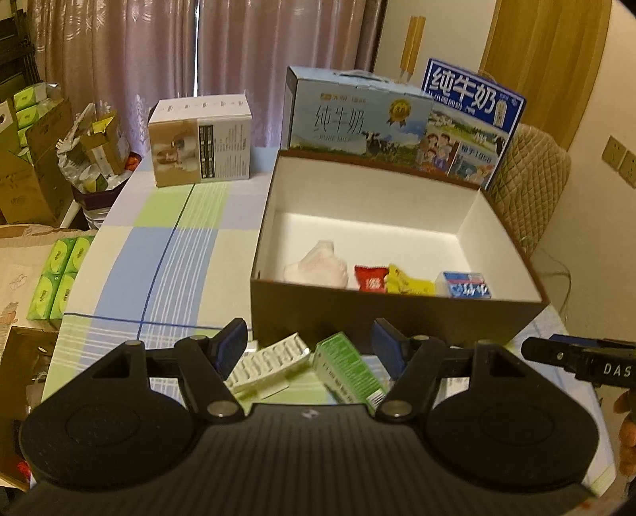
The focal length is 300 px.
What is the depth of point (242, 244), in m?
0.432
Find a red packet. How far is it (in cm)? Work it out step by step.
Position in the image: (371, 278)
Endpoints: (356, 278), (385, 280)
Size in the image = √((385 − 356)² + (280 − 278)²) = 29 px
Real size ≈ 3.9 cm
Distance from the camera = focal length × real size ÷ size in the image = 300 × 3.9 ÷ 29 = 40.3 cm
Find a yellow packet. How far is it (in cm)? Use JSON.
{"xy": [408, 282], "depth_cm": 41.0}
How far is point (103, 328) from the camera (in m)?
0.297
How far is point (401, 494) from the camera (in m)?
0.036
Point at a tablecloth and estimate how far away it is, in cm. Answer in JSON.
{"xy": [159, 254], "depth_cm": 39.4}
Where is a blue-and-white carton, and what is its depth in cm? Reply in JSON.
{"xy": [465, 285], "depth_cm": 38.8}
